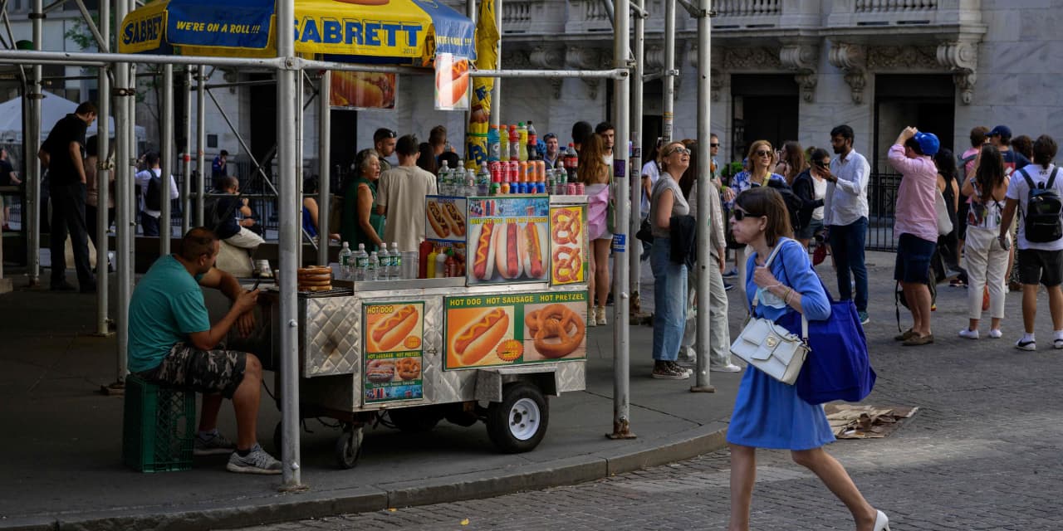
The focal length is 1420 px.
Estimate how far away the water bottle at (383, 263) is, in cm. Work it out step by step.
Edge pixels: (384, 242), (384, 280)
Physical size ≈ 20.8 cm
Size in pixels = 280 − 242 = 38 px
Depth = focal length × physical size / size in pixels = 1420 × 20.8 / 38 = 777.3 cm
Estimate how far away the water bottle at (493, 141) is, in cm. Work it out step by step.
Edge pixels: (494, 124), (494, 161)
Physical size ≈ 21.5 cm
Size in pixels = 161 − 124 = 37 px
Depth = focal length × physical size / size in pixels = 1420 × 21.5 / 37 = 825.1 cm
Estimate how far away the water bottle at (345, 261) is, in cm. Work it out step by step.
Edge pixels: (345, 241), (344, 280)
Physical size ≈ 21.0 cm
Size in pixels = √((345 − 344)² + (280 − 241)²) = 39 px
Depth = focal length × physical size / size in pixels = 1420 × 21.0 / 39 = 764.6 cm
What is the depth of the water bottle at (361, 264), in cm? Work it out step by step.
Edge pixels: (361, 243), (361, 280)
Physical size ≈ 20.2 cm
Size in pixels = 280 − 243 = 37 px
Depth = focal length × physical size / size in pixels = 1420 × 20.2 / 37 = 775.2 cm
